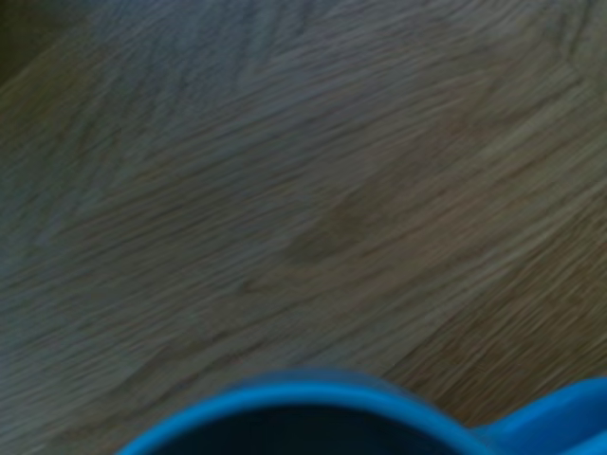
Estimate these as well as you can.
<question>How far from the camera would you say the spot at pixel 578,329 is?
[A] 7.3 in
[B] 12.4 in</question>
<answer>[A] 7.3 in</answer>
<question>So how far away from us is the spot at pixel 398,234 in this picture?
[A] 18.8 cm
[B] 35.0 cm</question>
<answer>[A] 18.8 cm</answer>
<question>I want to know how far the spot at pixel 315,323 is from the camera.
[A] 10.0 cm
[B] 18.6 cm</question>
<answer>[B] 18.6 cm</answer>
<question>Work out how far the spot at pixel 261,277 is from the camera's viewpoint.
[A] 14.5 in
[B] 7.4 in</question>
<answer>[B] 7.4 in</answer>
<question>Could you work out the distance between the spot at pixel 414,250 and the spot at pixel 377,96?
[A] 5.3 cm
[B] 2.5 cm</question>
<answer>[A] 5.3 cm</answer>
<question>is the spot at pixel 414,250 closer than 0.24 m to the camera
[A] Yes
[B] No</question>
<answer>[A] Yes</answer>
